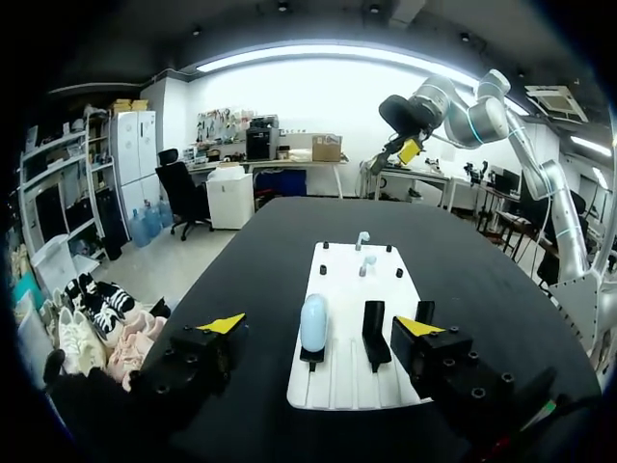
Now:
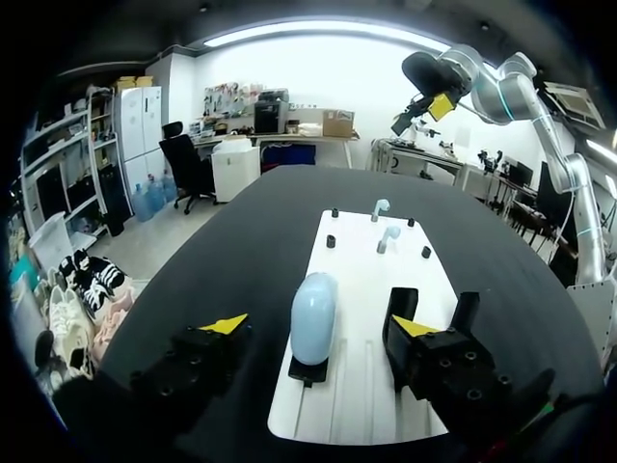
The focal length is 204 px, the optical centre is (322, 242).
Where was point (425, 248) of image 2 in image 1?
[398, 269]
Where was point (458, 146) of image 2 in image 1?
[444, 161]
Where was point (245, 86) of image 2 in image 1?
[236, 112]
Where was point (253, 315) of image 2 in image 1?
[269, 327]
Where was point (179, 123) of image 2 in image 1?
[175, 151]
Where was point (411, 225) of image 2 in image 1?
[389, 250]
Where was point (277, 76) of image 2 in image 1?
[267, 102]
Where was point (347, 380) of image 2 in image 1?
[338, 365]
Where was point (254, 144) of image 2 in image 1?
[247, 170]
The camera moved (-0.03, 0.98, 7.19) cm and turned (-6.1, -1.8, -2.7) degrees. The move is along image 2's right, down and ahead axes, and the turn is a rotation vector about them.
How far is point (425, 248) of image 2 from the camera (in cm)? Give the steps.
Same point in image 1: (398, 269)
Lens distortion: too large to triangulate
Estimated depth: about 22.7 cm
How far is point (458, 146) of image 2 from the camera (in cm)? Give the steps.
Same point in image 1: (444, 161)
Lens distortion: too large to triangulate
Estimated depth: about 204.7 cm
